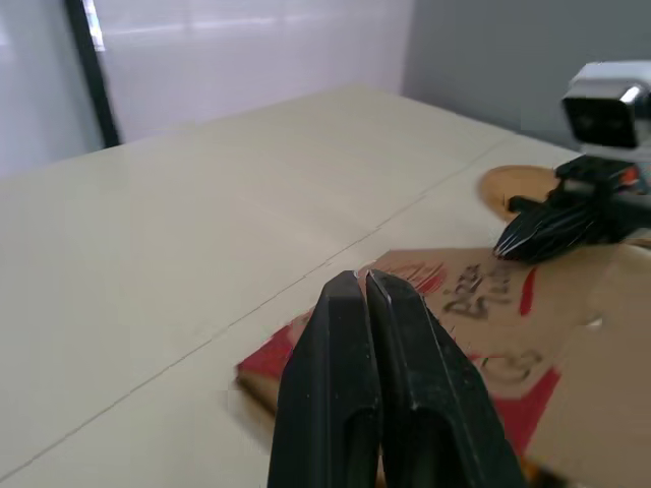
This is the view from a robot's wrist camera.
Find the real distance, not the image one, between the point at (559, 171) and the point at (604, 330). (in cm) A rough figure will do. ~14 centimeters.
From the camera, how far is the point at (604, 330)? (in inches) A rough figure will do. ~7 inches.
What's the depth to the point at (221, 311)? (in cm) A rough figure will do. ~35 centimeters.
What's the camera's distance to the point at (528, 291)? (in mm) ~209 millimeters.
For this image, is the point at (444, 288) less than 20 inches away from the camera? Yes.
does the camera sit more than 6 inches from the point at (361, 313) No.
